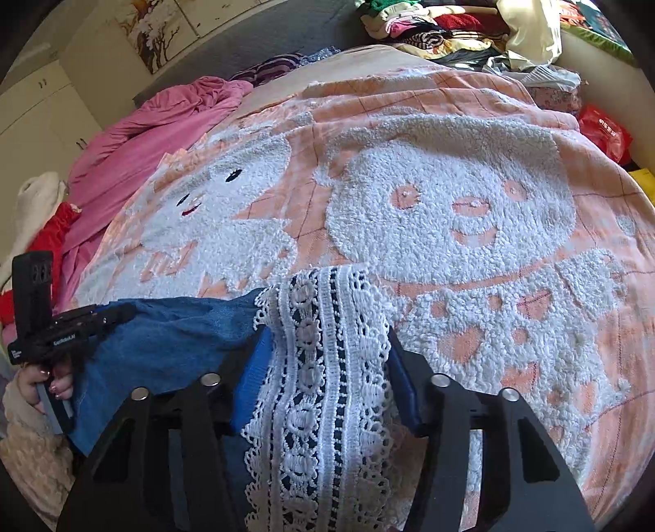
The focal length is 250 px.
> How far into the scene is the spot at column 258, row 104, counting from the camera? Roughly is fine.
72 cm
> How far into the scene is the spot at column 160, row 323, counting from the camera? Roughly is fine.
16 cm
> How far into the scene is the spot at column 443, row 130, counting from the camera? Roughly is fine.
17 cm
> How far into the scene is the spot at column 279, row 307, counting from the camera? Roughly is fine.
11 cm
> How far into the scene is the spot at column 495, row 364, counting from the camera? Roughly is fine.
9 cm
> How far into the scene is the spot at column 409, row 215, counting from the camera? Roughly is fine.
15 cm
